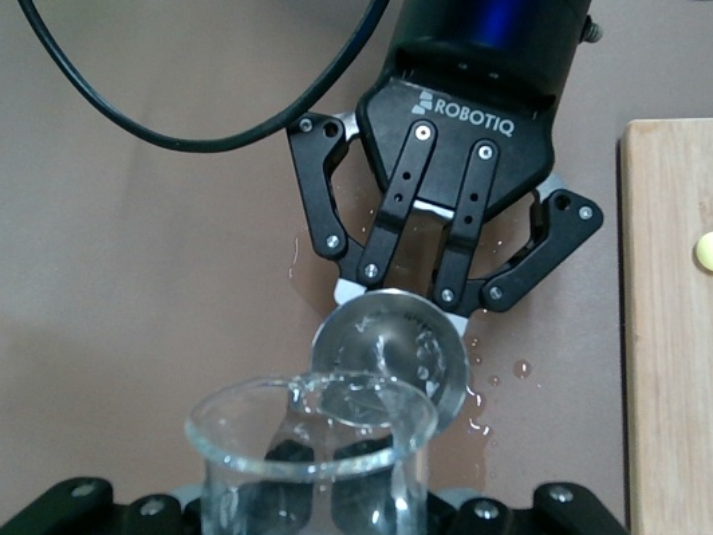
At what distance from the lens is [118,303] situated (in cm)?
36.5

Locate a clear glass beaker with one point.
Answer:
[311,476]

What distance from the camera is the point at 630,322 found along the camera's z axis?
0.891 ft

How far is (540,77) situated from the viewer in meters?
0.18

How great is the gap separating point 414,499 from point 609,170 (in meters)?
0.27

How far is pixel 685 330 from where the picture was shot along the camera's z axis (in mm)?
259

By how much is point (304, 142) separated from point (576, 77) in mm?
215

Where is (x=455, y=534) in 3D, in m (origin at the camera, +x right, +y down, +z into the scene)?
(0.018, 0.050, 0.096)

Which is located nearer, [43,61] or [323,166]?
[323,166]

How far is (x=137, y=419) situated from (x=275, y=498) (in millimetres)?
270

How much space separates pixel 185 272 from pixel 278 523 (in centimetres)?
27.8

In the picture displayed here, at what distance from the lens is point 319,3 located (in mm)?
394

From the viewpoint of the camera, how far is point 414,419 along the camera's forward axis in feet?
0.50

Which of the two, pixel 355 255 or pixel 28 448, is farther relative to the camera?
pixel 28 448

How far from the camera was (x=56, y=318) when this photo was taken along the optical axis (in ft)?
1.23

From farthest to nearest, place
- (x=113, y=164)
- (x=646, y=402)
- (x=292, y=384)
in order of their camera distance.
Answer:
(x=113, y=164)
(x=646, y=402)
(x=292, y=384)

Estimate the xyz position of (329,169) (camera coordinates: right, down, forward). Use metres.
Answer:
(-0.011, -0.040, 0.212)

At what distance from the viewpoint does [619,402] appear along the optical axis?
27.4 cm
